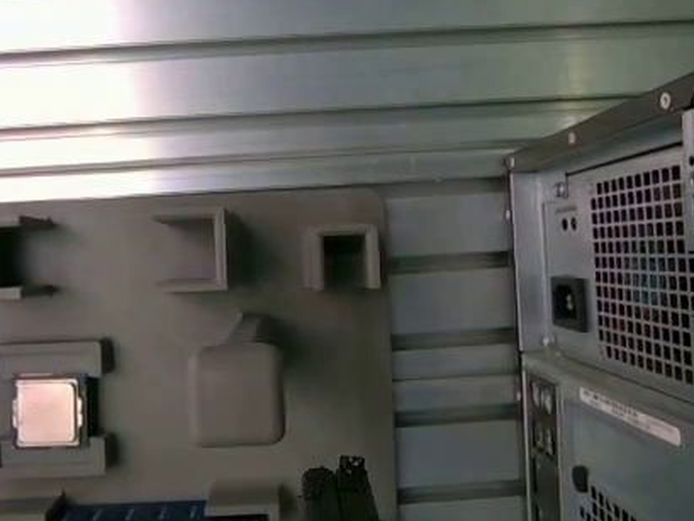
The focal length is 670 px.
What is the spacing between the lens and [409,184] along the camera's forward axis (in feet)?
1.171

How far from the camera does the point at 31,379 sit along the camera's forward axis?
1.053 feet

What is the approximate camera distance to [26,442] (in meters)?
0.321

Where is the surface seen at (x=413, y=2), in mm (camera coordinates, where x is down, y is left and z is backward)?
(-138, -35, -356)

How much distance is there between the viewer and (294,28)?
13.80 inches

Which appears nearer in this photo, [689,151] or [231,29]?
[689,151]

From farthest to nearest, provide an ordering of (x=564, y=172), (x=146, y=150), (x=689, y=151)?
(x=146, y=150) → (x=564, y=172) → (x=689, y=151)

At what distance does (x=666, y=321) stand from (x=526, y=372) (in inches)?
4.23

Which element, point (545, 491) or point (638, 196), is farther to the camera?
point (545, 491)

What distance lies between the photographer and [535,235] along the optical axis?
0.351m

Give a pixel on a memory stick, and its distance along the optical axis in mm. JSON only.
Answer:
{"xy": [126, 513], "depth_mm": 327}

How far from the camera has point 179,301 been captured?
0.341 m

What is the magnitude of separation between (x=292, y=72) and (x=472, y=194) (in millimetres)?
115

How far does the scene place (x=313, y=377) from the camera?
34.8cm

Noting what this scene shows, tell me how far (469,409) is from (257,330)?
0.467ft

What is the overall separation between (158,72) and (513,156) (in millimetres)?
189

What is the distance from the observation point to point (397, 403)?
356 mm

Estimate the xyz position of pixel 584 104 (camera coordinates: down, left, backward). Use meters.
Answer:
(-0.084, -0.127, -0.365)
